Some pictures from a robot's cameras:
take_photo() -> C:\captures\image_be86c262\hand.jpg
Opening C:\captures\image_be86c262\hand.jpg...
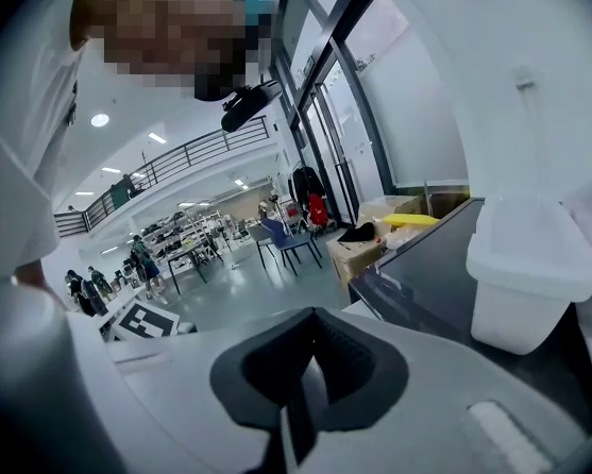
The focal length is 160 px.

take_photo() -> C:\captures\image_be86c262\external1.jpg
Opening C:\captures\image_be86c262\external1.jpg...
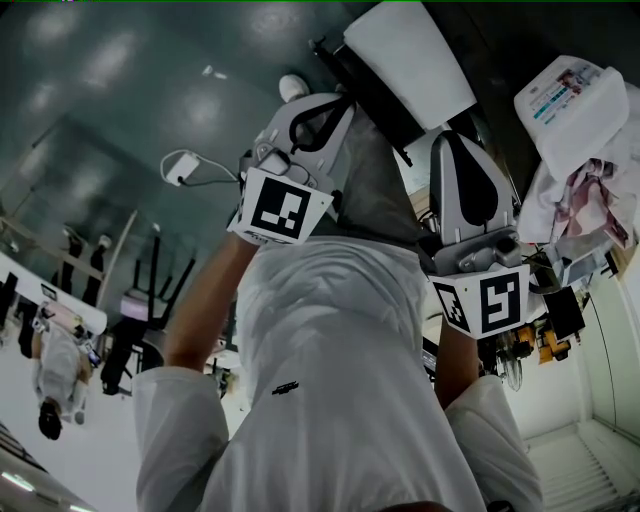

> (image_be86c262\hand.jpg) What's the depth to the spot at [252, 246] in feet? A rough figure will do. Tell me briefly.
Close to 15 feet.
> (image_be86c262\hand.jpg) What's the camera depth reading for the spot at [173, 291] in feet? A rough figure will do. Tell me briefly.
Looks like 11 feet.
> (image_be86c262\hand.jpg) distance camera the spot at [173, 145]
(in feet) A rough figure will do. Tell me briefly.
Around 13 feet.
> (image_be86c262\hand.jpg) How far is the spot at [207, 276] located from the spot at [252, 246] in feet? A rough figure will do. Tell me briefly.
roughly 5 feet
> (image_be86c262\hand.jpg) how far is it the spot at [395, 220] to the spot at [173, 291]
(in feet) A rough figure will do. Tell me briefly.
About 14 feet.
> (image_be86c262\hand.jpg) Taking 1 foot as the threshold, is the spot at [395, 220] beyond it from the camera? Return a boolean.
True
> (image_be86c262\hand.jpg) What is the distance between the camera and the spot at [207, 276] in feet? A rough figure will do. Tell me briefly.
The spot at [207, 276] sits about 11 feet away.
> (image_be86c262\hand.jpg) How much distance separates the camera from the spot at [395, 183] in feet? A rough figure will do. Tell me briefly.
It's about 5 feet away.
